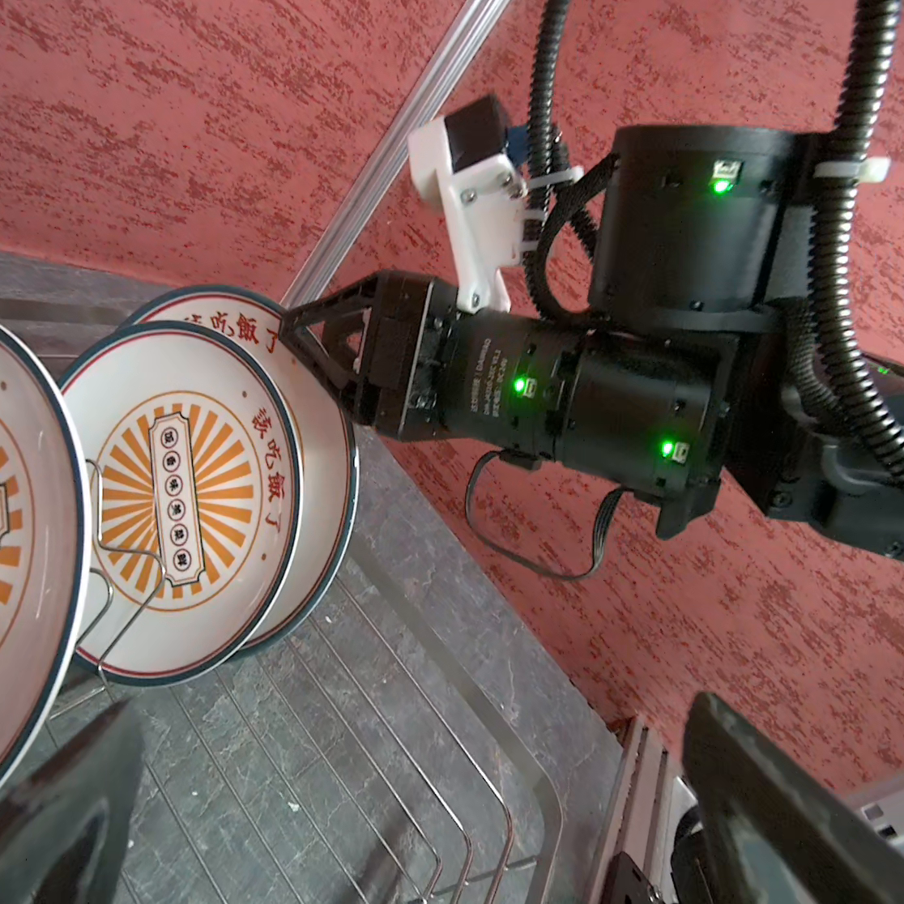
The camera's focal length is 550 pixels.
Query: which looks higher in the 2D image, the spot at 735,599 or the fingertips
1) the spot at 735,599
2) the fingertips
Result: 1
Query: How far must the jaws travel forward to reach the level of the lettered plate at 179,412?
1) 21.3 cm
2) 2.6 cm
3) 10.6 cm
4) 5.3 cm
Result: 1
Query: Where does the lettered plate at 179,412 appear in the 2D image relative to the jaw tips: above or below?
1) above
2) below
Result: 1
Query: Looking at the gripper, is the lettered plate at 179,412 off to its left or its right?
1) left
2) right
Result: 1
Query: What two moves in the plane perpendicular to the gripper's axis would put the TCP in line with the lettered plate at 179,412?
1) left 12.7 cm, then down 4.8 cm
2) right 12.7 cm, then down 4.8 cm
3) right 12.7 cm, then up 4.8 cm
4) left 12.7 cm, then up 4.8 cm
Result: 1
